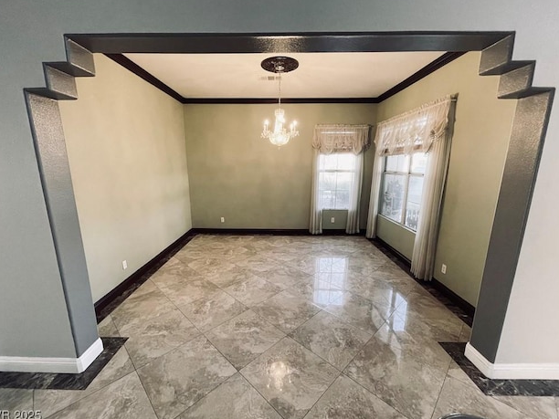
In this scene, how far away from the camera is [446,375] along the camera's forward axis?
164cm

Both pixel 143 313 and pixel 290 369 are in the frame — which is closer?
pixel 290 369

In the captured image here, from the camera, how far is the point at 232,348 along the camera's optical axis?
72.9 inches

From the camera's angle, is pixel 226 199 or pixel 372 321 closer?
pixel 372 321

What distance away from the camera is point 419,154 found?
3.22 m

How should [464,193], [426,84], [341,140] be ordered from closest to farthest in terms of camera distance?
1. [464,193]
2. [426,84]
3. [341,140]

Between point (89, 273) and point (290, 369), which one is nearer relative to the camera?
point (290, 369)

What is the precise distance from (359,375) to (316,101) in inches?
171

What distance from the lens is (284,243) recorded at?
4395 millimetres

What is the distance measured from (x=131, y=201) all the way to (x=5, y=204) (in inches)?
58.0

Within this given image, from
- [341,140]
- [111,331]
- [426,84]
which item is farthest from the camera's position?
[341,140]

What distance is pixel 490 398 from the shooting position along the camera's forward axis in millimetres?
1485

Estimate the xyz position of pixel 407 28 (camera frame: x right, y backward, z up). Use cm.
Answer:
(70, -120, 99)

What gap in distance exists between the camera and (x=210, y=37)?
4.00 feet

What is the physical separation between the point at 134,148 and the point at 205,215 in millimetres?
2227

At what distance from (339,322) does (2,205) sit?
110 inches

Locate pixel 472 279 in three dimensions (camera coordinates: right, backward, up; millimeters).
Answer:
(2016, -2302, -735)

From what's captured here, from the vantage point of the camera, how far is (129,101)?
274cm

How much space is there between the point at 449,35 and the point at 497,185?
5.04ft

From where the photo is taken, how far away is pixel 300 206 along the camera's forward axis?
4.82 m

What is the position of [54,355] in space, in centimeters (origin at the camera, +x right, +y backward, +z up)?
(-169, -159, -109)

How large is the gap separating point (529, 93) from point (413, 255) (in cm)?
224

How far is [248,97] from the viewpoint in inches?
166
